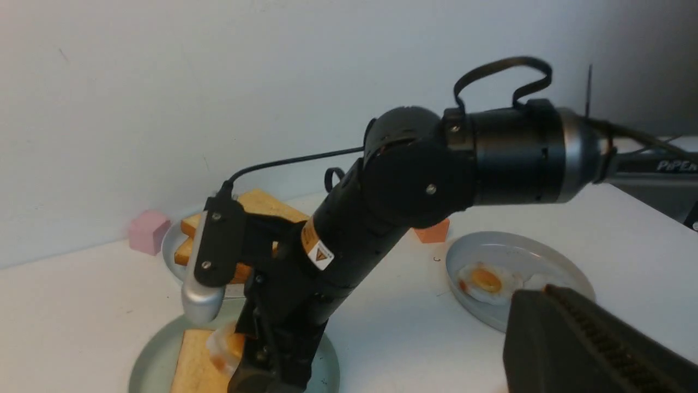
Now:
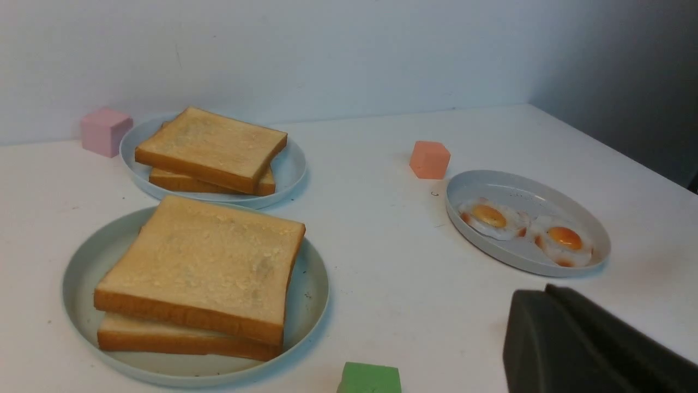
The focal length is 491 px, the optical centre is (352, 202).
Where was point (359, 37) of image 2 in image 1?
[361, 117]
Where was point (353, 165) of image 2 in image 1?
hidden
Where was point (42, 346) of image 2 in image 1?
out of view
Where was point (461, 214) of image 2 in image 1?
[459, 282]
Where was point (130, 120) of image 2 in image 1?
[167, 221]
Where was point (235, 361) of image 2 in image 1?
out of view
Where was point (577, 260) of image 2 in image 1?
hidden
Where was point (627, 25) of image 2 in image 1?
[623, 59]
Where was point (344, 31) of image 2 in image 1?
[347, 114]
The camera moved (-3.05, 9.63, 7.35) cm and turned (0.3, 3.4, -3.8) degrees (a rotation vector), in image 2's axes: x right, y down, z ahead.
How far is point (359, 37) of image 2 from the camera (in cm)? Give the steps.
In image 1: (361, 117)
Lens distortion: small
Corrected for the turn = (361, 117) rotated by (-0.3, -3.4, 3.8) degrees = (337, 119)
Parallax in y = 119 − 37 = 82 px
Pixels from centre = 119 − 202 = -83 px
Depth = (focal length × move down − pixels from centre × move ahead) / parallax = (491 × 9.63 − (-83) × 7.35) / 82 = (4728.33 − (-610.05)) / 82 = 5338.38 / 82 = 65.1 cm
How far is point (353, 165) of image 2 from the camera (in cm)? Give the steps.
In image 1: hidden, so can't triangulate
Estimated depth ≈ 60.5 cm
